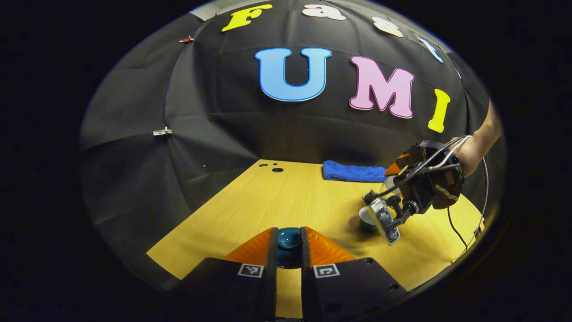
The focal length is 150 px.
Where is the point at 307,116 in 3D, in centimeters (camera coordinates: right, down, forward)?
(7.9, -23.9, 60.4)

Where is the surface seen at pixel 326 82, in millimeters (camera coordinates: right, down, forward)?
(156, -391, 505)

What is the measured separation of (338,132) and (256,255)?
639 millimetres

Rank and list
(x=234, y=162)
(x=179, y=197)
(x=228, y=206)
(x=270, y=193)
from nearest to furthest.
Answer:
(x=228, y=206)
(x=270, y=193)
(x=179, y=197)
(x=234, y=162)

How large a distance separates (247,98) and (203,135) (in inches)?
12.01

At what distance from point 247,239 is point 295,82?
0.635 m

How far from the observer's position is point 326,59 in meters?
0.445

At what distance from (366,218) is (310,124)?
49.2 centimetres

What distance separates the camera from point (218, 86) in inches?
21.74

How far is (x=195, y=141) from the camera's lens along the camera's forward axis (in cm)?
60.7

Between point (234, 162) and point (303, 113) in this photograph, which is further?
point (234, 162)

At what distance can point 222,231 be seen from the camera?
0.910 feet

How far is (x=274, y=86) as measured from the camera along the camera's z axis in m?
0.531

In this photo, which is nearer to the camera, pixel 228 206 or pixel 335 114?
pixel 228 206

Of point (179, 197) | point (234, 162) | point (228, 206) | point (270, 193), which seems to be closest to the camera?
point (228, 206)

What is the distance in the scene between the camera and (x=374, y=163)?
666 millimetres

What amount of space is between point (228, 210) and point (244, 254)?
316 mm

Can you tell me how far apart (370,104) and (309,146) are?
0.376 m

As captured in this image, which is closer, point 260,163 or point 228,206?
point 228,206

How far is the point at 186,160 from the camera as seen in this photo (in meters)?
0.590

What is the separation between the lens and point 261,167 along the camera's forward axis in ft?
2.339

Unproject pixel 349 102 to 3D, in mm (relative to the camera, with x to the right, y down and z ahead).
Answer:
(260, -306, 537)

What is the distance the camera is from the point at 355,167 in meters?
0.683
